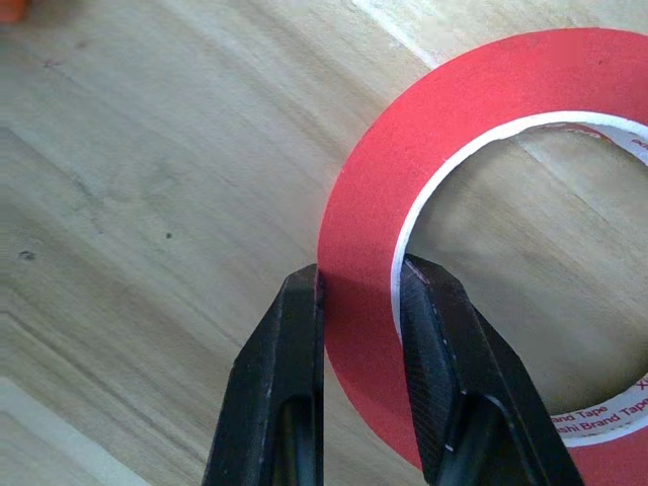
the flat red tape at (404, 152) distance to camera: 9.0 cm
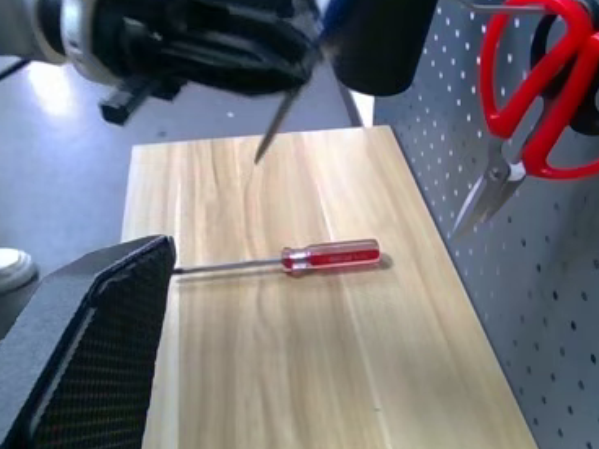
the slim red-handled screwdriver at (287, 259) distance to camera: 55.9 cm
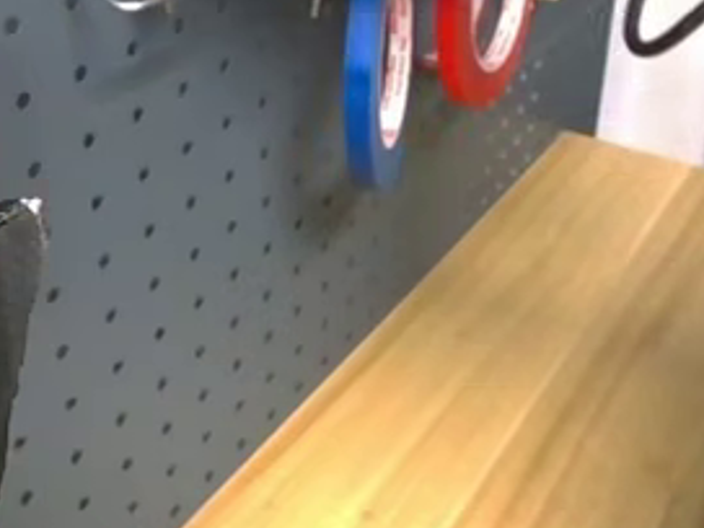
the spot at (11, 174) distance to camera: 31.5 cm
